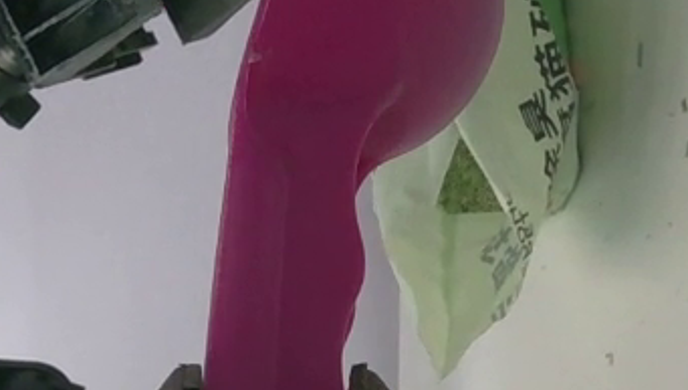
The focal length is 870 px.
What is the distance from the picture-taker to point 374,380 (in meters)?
0.14

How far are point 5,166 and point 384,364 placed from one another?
0.51 meters

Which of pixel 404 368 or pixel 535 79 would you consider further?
pixel 404 368

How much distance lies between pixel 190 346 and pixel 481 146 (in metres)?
0.74

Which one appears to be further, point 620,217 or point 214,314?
point 620,217

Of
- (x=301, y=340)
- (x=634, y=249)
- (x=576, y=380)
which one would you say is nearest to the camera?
(x=301, y=340)

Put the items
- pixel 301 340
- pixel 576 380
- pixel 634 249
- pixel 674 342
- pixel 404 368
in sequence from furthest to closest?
pixel 404 368, pixel 576 380, pixel 634 249, pixel 674 342, pixel 301 340

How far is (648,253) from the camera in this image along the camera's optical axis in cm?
40.3

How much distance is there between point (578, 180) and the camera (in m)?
0.49

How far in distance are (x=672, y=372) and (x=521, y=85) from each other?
0.463 feet

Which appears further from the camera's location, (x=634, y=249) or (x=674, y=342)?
(x=634, y=249)

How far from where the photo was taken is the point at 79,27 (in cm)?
43.7

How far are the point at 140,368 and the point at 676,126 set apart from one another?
786 millimetres

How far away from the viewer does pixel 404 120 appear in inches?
5.93

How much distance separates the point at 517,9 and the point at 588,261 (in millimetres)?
147

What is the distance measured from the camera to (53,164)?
1019 mm

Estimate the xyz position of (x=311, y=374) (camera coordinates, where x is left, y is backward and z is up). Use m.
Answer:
(0.005, -0.123, -0.026)

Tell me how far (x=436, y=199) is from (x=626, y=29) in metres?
0.14

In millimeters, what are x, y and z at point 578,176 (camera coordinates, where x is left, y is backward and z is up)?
(-125, -481, 9)

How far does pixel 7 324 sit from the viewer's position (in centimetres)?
100.6

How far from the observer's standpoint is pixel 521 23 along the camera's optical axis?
40.5 cm

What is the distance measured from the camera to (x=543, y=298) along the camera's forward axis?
536 millimetres

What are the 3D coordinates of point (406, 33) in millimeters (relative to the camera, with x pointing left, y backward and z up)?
(-10, -147, 26)
